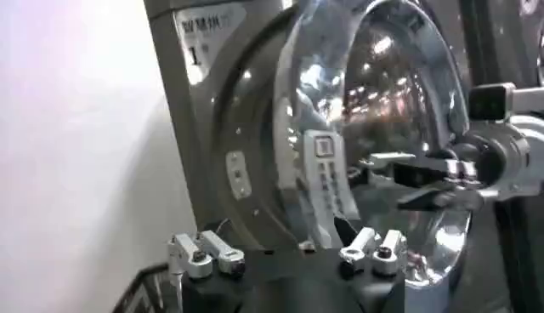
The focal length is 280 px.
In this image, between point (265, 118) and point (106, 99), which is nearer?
point (265, 118)

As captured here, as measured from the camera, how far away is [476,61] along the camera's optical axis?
0.670 metres

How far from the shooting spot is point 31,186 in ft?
3.740

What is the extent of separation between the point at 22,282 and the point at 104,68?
0.940 meters

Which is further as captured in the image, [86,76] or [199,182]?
[86,76]

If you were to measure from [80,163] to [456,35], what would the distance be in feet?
4.546

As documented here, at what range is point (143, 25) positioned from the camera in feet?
3.984

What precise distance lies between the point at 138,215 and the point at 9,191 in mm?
495

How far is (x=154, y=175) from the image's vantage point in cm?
123.7

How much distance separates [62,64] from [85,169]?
446 millimetres

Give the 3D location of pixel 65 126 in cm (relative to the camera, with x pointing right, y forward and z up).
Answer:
(-87.0, 116.5, 14.2)

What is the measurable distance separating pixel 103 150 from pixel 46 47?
1.533 ft

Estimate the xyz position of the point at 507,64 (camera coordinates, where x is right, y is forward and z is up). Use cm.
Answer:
(54.8, 64.9, 22.3)

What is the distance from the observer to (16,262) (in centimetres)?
113.0

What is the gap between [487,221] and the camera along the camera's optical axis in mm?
645

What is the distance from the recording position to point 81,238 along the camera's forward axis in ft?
3.865

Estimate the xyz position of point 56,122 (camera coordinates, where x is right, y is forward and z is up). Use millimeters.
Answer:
(-901, 1158, 155)

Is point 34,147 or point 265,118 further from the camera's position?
point 34,147

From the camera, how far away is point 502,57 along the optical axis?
0.650m

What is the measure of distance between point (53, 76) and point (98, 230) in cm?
66.7

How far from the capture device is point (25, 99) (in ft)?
3.715
